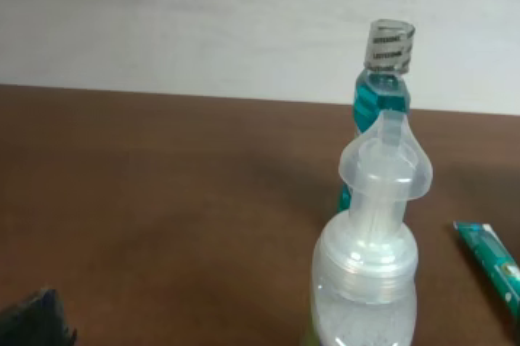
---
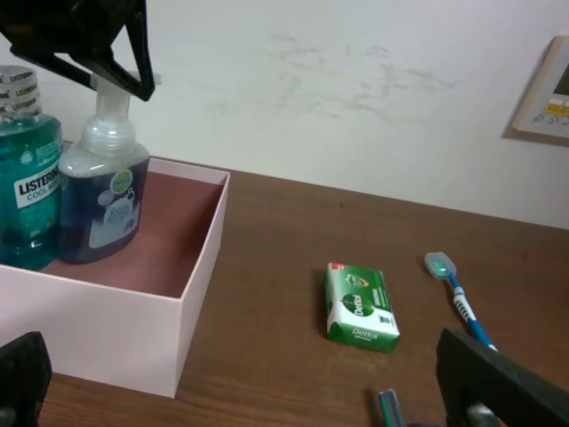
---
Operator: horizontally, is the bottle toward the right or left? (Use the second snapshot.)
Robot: left
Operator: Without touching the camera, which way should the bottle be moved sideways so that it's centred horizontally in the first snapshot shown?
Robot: left
